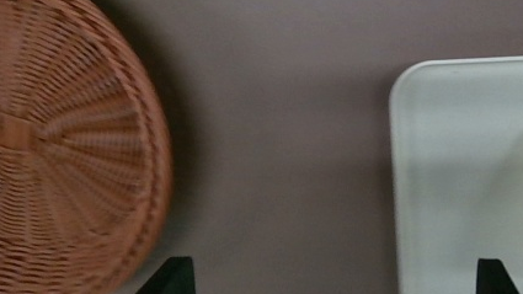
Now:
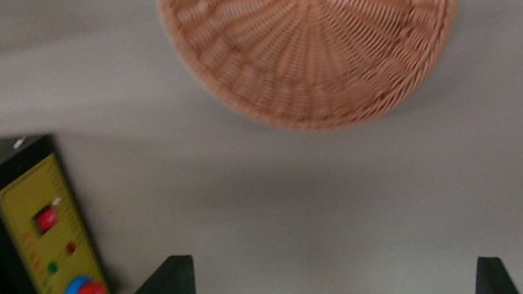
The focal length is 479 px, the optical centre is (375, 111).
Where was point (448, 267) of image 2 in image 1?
out of view
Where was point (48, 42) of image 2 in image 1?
out of view
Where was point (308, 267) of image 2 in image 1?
out of view
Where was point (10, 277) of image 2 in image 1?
out of view
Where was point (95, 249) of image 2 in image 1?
out of view
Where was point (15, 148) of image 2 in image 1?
out of view
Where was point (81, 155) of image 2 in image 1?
out of view
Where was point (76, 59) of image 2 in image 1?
out of view
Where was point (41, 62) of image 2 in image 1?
out of view
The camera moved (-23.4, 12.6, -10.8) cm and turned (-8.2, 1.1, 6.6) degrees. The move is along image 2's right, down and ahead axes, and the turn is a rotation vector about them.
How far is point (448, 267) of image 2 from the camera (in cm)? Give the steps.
In image 1: out of view, so can't triangulate
Estimated depth ≈ 65.4 cm
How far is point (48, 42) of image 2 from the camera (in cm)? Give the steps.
In image 1: out of view, so can't triangulate
Estimated depth ≈ 53.8 cm
